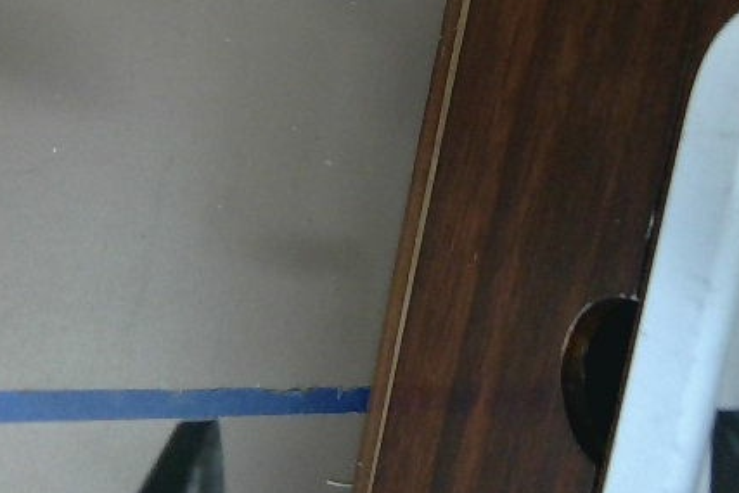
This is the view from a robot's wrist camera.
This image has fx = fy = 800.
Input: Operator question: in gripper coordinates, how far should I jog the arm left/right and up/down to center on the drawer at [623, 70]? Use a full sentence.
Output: The alignment correction needed for the drawer at [623, 70] in gripper coordinates is 1.7 inches to the right and 2.8 inches up.
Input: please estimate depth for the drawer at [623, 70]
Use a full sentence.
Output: The picture puts the drawer at [623, 70] at a depth of 7.8 inches.
